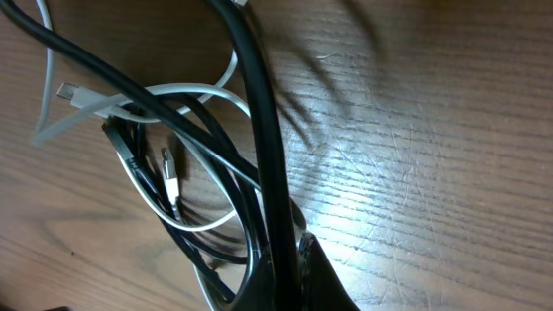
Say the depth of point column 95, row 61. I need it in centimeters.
The depth is 14.6 cm.
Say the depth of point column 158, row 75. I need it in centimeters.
The depth is 15.6 cm.
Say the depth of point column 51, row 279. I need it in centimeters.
The depth is 28.9 cm.
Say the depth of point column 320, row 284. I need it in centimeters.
The depth is 6.8 cm.
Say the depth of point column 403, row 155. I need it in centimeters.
The depth is 13.6 cm.
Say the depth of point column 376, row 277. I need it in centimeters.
The depth is 17.2 cm.
